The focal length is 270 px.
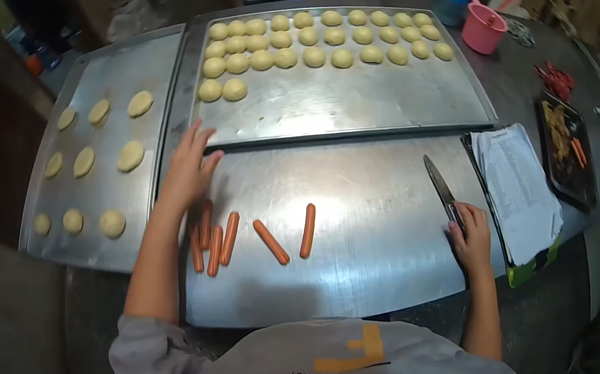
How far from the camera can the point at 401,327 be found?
0.275 meters

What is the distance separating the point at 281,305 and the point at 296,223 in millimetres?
144

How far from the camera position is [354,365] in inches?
8.87

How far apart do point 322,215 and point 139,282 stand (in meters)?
0.316

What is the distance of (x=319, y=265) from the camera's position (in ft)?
1.457

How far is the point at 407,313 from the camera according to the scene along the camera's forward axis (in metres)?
1.229

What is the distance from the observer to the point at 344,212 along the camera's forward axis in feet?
1.565

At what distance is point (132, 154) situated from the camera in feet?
1.658

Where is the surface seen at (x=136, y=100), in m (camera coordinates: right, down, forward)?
(-0.399, -0.206, 0.556)

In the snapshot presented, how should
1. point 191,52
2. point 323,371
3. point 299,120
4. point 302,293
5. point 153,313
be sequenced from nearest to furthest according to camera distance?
point 323,371, point 153,313, point 302,293, point 299,120, point 191,52

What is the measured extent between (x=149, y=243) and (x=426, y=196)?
0.472 m

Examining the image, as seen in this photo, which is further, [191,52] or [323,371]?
[191,52]

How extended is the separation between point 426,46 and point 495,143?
0.321m

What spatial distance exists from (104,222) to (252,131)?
0.356 m

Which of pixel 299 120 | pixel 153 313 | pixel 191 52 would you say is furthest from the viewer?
pixel 191 52

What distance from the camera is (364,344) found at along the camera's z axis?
0.839ft

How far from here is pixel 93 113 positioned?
56.9 centimetres

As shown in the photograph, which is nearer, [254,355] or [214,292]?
[254,355]

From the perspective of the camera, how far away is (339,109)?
1.824ft

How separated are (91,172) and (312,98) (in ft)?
1.829

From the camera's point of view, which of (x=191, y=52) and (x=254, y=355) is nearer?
(x=254, y=355)

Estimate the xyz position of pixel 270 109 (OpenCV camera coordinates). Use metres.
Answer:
(-0.062, -0.165, 0.562)

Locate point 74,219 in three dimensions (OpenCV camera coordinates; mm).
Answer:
(-492, 87, 446)
